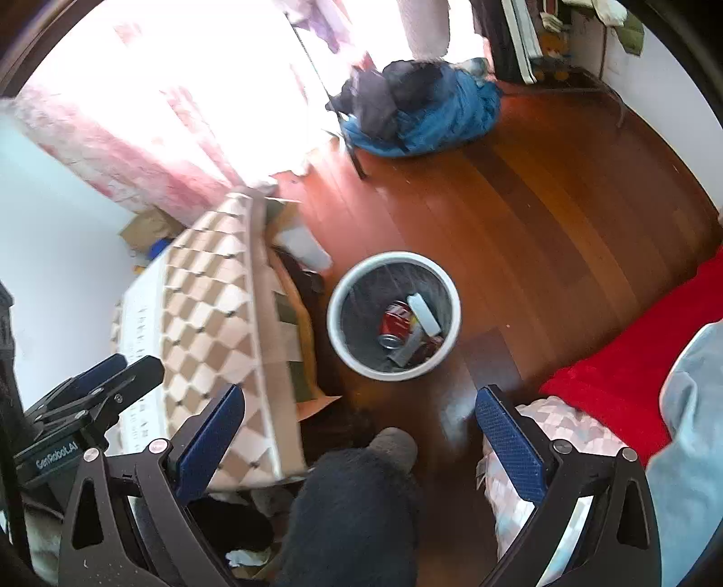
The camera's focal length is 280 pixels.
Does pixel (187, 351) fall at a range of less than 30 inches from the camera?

yep

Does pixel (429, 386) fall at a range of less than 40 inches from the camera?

yep

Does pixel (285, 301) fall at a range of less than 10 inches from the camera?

nope

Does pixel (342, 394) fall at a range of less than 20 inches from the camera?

nope

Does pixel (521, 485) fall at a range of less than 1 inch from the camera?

nope

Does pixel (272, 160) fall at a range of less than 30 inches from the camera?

nope

